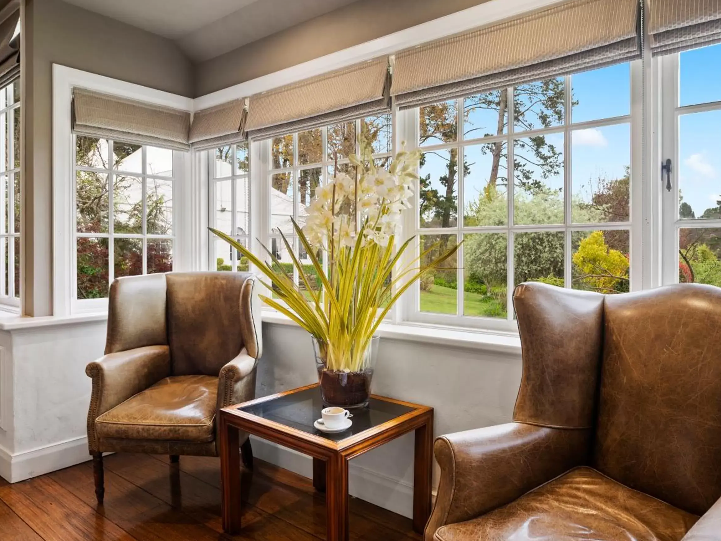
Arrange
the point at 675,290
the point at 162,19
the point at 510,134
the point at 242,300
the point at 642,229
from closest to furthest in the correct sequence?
the point at 675,290, the point at 642,229, the point at 510,134, the point at 242,300, the point at 162,19

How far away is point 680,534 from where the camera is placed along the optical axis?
1185 mm

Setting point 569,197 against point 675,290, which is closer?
point 675,290

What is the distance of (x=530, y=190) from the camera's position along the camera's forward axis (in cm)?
212

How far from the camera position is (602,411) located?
5.11 ft

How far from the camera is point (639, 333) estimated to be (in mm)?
1515

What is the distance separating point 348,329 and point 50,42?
2.26 meters

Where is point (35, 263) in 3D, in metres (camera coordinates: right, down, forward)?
(-1.67, -0.04, 2.77)

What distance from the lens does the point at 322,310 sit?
225 centimetres

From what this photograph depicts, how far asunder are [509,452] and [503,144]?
1308mm

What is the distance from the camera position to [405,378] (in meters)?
2.25

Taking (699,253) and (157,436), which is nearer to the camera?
(699,253)

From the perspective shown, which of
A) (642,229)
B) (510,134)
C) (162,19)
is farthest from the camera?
(162,19)

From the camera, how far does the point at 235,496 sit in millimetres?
2069

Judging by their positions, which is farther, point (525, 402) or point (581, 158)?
point (581, 158)

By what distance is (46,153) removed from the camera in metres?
2.82

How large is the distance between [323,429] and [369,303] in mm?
518

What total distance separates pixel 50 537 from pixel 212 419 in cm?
73

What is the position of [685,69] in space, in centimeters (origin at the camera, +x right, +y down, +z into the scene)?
(112, -69, 178)

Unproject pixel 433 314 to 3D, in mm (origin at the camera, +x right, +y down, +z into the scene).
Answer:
(335, 201, 2393)

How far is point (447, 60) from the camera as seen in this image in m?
2.16

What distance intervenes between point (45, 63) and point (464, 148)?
222 centimetres

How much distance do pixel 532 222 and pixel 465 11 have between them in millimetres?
897
